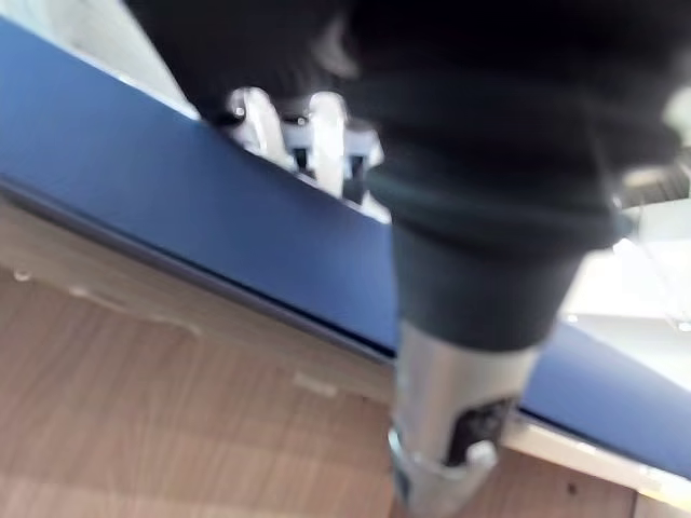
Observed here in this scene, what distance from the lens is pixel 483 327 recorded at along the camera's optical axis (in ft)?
0.198

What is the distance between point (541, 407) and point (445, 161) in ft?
0.339

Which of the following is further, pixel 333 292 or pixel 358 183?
pixel 358 183

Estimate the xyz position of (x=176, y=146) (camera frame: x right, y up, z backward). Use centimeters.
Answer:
(-4.4, 2.9, -8.2)

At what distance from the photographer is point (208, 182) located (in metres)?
0.083

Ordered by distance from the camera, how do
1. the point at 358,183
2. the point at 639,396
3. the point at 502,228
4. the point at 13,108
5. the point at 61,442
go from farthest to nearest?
the point at 61,442 → the point at 639,396 → the point at 358,183 → the point at 13,108 → the point at 502,228

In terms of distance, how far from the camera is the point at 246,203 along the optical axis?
86 millimetres

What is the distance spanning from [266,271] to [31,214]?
4.9 centimetres

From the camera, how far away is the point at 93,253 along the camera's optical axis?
75 mm

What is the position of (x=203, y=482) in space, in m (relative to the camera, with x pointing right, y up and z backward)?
(-0.177, -0.257, -0.385)

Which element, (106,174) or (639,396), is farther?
(639,396)

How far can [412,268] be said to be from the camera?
0.062 m

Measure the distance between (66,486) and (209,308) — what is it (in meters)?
0.409

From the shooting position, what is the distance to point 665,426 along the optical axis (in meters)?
0.152

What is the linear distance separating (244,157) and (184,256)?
0.032m

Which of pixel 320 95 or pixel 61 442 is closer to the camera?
pixel 320 95

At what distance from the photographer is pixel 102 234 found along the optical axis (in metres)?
0.071

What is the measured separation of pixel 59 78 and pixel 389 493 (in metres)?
0.595

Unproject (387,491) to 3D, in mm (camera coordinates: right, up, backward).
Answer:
(50, -347, -499)

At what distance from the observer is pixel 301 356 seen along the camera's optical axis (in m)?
0.096

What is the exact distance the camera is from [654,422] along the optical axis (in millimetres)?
152

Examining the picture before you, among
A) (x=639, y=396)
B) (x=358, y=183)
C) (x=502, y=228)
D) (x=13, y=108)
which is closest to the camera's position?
(x=502, y=228)

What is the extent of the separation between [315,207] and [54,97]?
2.49 inches
